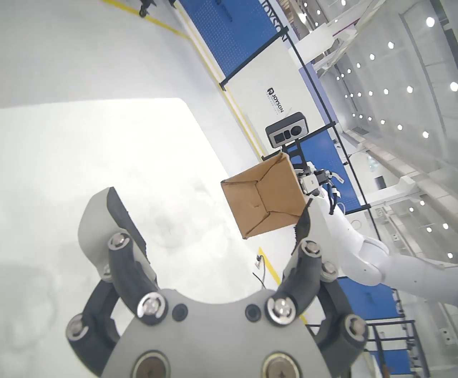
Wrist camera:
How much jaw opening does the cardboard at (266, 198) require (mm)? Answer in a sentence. Edge to edge, the cardboard at (266, 198) spans 84 mm.
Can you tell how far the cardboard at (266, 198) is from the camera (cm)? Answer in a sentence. Looking through the camera, the cardboard at (266, 198) is about 20.8 cm away.
